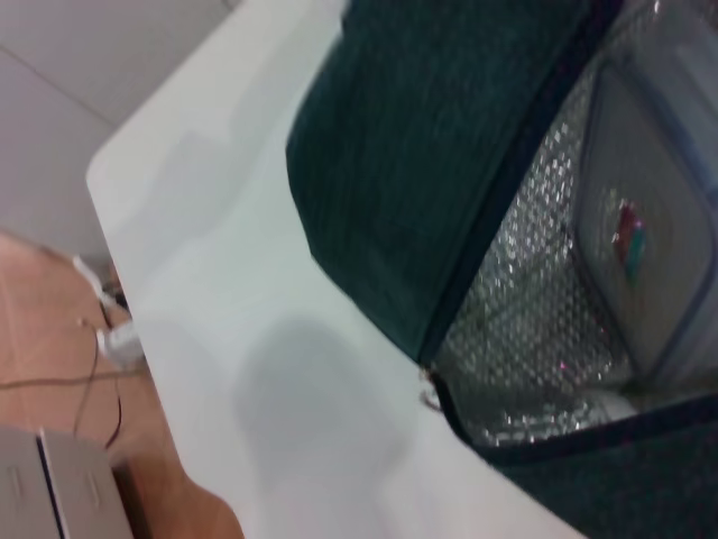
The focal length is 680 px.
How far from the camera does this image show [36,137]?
142.8 cm

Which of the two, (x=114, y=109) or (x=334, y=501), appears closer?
(x=334, y=501)

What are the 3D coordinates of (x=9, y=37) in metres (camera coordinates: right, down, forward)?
(-0.654, -0.429, 1.256)

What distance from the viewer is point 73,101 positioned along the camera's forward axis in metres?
1.399

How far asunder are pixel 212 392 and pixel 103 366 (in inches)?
55.31

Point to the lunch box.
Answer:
(645, 253)

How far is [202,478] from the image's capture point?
43.1cm

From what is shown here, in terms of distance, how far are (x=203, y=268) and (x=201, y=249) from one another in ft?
0.069

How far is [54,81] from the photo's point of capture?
1350 millimetres

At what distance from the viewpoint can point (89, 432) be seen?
1.653 metres

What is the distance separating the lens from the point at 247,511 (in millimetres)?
403

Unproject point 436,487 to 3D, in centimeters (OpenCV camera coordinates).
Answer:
(3.6, 11.0, 34.8)

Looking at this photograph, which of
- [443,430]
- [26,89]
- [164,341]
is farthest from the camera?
[26,89]

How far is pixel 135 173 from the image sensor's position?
65.5cm

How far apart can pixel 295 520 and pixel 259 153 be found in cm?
30.3

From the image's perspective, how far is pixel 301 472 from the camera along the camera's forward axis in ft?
1.294

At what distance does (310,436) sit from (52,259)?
6.255 ft

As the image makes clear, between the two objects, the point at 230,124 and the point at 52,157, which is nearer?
the point at 230,124
